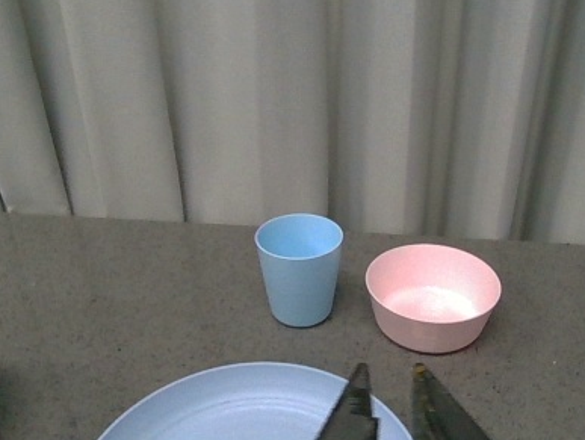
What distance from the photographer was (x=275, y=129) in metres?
0.652

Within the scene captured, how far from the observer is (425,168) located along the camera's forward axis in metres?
0.680

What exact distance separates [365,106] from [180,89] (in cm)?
20.0

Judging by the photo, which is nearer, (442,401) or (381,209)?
(442,401)

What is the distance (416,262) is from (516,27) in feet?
0.815

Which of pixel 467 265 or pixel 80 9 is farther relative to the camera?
pixel 80 9

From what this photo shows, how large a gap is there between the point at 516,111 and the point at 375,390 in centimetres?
32.9

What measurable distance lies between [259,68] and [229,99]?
5.1cm

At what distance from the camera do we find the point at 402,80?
61.6cm

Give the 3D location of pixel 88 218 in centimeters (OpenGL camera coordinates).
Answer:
(-24.8, 0.1, -74.9)

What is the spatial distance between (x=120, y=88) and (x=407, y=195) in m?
0.332

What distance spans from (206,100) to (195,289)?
0.673ft

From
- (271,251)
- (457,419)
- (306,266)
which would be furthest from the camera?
(271,251)

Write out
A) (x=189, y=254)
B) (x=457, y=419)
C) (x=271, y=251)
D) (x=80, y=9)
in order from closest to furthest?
(x=457, y=419) < (x=271, y=251) < (x=80, y=9) < (x=189, y=254)

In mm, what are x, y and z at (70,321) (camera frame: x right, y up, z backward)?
(-208, -95, -572)

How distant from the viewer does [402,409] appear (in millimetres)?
458

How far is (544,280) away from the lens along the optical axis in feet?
1.973

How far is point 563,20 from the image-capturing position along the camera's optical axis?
23.35 inches

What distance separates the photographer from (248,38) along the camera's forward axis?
612mm

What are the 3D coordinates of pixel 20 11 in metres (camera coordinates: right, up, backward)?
(-0.283, 0.218, -0.651)

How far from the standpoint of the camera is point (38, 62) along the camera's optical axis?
0.680m

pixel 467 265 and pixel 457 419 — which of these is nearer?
pixel 457 419

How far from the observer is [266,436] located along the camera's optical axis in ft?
1.411
